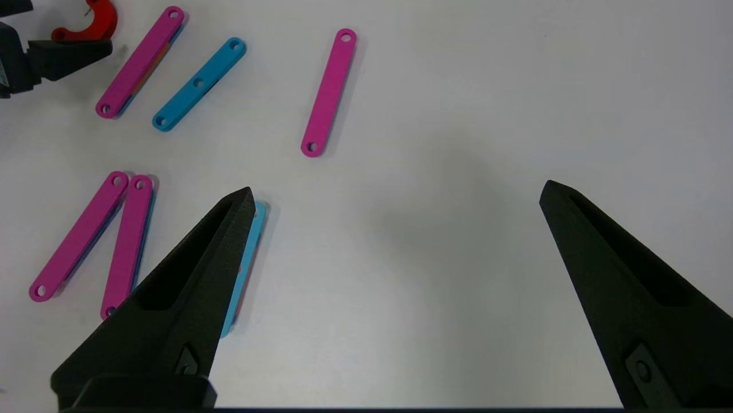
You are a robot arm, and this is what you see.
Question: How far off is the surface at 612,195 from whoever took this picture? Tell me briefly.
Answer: 33.1 cm or so.

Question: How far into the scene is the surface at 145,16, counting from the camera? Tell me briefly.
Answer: The surface at 145,16 sits about 37.8 cm away.

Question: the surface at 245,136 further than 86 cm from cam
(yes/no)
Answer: No

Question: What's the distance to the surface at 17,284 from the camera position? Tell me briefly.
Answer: Roughly 33.2 cm.

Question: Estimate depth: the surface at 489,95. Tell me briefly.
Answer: Maybe 35.2 cm.

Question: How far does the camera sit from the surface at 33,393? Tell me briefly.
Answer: It's about 31.5 cm away.

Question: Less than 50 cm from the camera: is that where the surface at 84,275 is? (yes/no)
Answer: Yes

